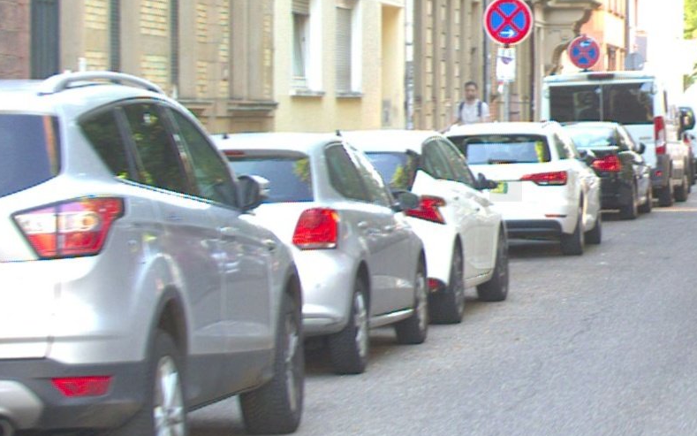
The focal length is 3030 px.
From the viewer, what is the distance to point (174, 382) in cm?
1149

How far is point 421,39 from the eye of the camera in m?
49.7

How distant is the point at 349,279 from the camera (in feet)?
58.0

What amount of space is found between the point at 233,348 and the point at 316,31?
26.4m

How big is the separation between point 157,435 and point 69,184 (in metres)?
1.05

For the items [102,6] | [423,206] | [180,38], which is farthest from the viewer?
[180,38]

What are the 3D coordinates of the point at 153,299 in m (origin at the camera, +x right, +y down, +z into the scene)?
(-0.74, 0.30, 11.52)

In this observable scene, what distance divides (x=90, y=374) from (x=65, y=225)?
22.0 inches

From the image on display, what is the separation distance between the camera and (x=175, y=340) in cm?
1149

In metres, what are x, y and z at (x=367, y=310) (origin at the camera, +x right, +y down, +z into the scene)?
(0.12, 0.54, 17.69)

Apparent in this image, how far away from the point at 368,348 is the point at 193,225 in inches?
230

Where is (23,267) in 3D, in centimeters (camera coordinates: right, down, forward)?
(-119, 18, 1122)

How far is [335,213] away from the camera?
58.6 ft

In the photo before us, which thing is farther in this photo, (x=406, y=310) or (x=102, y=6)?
(x=102, y=6)

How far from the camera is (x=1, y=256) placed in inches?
440

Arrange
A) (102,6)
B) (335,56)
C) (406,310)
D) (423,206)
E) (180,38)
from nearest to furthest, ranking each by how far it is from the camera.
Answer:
(406,310) < (423,206) < (102,6) < (180,38) < (335,56)

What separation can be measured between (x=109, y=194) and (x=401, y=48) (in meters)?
34.9

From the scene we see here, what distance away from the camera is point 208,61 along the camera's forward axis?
3385 centimetres

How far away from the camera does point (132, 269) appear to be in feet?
37.4

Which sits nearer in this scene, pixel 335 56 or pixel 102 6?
pixel 102 6

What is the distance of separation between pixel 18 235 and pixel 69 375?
54cm

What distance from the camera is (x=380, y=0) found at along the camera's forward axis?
45.1 meters

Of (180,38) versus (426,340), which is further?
(180,38)
